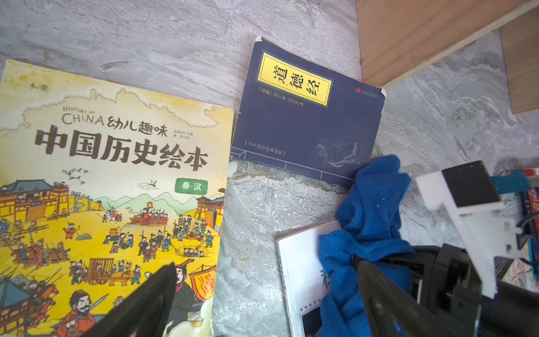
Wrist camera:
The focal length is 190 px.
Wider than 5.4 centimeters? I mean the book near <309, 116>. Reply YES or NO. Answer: YES
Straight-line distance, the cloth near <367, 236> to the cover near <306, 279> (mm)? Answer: About 84 millimeters.
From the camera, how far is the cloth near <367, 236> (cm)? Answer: About 20.9 centimeters.
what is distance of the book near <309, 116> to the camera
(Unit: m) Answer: I'd estimate 0.233 meters.
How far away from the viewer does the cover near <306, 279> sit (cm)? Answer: Its depth is about 22.3 centimeters.
